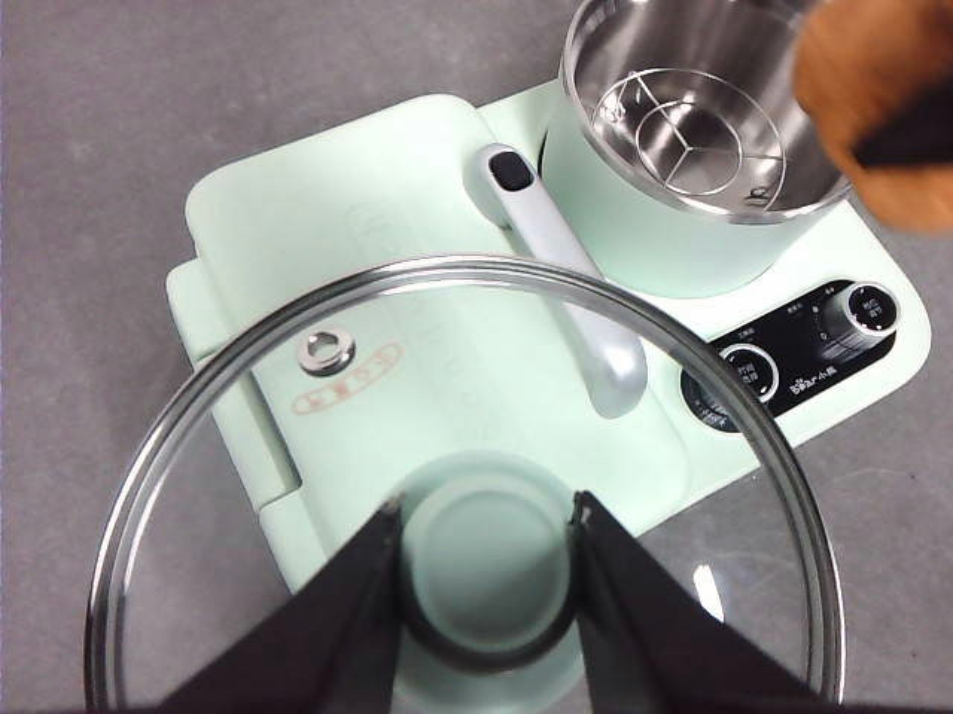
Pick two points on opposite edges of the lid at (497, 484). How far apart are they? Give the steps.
Physical size ~ 15.5 cm
Edges: (122, 484), (806, 484)
Apparent size = 806 - 122 = 684 px
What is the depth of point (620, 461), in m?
0.31
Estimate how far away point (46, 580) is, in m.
0.35
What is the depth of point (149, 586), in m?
0.35
